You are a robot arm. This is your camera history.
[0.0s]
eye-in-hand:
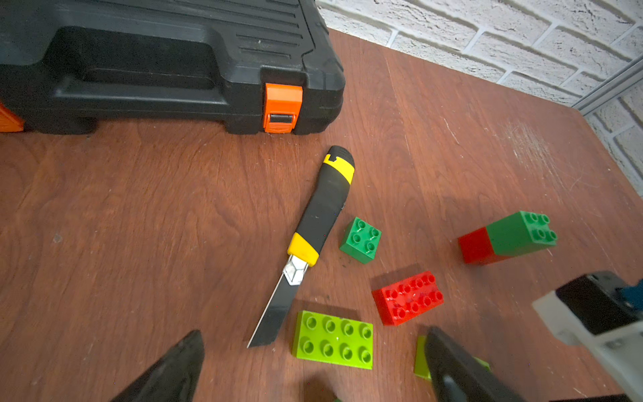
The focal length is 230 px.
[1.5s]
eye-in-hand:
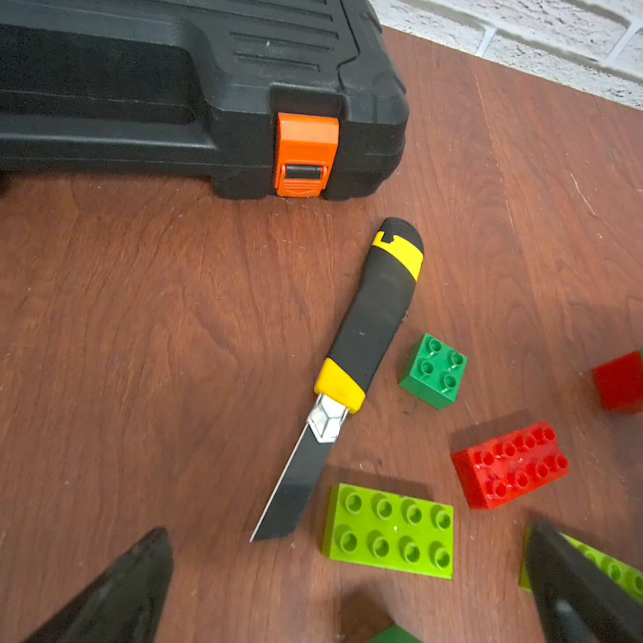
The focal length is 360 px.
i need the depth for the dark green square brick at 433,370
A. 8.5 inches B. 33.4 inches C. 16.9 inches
A
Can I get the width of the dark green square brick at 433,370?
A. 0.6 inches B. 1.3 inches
B
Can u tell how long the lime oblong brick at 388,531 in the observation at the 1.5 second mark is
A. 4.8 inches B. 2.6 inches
B
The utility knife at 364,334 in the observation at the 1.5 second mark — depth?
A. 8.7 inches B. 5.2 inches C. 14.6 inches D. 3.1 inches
A
